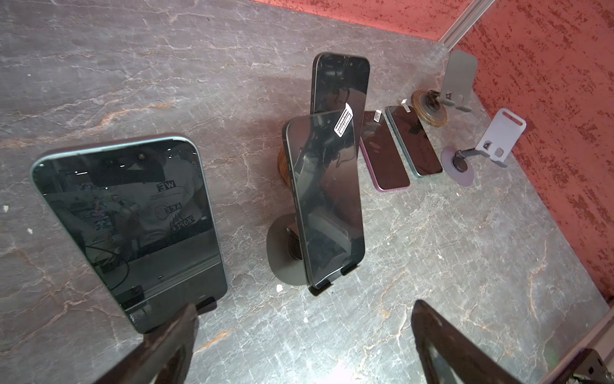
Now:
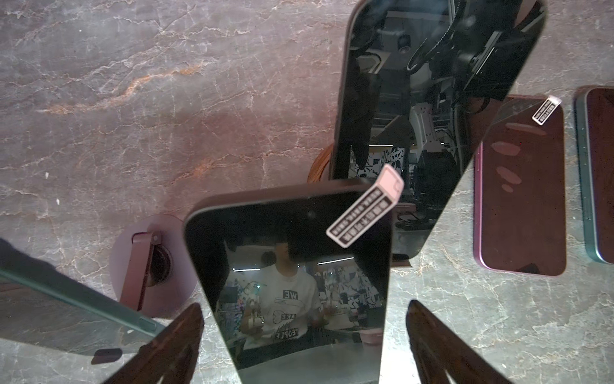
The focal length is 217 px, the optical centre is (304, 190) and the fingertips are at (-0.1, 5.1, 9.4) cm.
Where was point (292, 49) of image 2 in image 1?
[242, 91]
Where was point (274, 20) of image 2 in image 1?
[224, 74]
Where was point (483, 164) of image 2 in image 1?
[363, 142]
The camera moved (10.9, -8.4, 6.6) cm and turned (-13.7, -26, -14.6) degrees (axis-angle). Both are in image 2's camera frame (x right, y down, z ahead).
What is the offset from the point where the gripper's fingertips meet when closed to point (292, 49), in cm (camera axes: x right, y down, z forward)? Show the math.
In image 1: (242, 91)
Lens distortion: small
With the camera's turn undone = (242, 91) rotated by (13.7, 26, 14.6) degrees = (379, 17)
Shift in x = 379 - 292 = 87 px
Pixels from centre = 379 - 304 = 75 px
Depth = (focal length · move right - pixels from centre · move ahead) / shift = (217 · 10.9 - 75 · 6.6) / 87 = (2365.3 - 495) / 87 = 1870.3 / 87 = 21.5 cm
Right of the camera ≈ -1.2 cm
Down from the camera ≈ -13.0 cm
From the fingertips = (right, down, depth) - fingertips = (-1.2, -13.0, 21.5) - (-0.1, 5.1, 9.4) = (-1.1, -18.1, 12.1) cm
Between the fingers? no
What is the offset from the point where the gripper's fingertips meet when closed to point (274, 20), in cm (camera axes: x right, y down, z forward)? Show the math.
In image 1: (224, 74)
Lens distortion: small
With the camera's turn undone = (224, 74) rotated by (13.7, 26, 14.6) degrees = (364, -5)
Shift in x = 364 - 274 = 90 px
Pixels from centre = 364 - 304 = 60 px
Depth = (focal length · move right - pixels from centre · move ahead) / shift = (217 · 10.9 - 60 · 6.6) / 90 = (2365.3 - 396) / 90 = 1969.3 / 90 = 21.9 cm
Right of the camera ≈ -3.0 cm
Down from the camera ≈ -16.1 cm
From the fingertips = (right, down, depth) - fingertips = (-3.0, -16.1, 21.9) - (-0.1, 5.1, 9.4) = (-2.9, -21.2, 12.5) cm
Between the fingers? no
